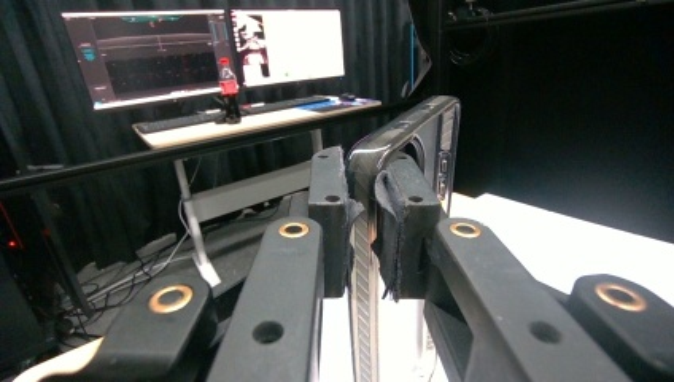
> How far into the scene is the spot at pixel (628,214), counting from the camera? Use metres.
I'd say 1.058 m.
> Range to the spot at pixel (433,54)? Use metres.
Estimated at 1.458 m.
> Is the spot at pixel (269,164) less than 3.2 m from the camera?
yep
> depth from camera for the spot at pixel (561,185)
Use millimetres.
Looks like 1237 mm.
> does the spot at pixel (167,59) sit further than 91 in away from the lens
nope
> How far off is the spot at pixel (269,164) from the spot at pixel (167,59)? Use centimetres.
Approximately 88.9 cm.
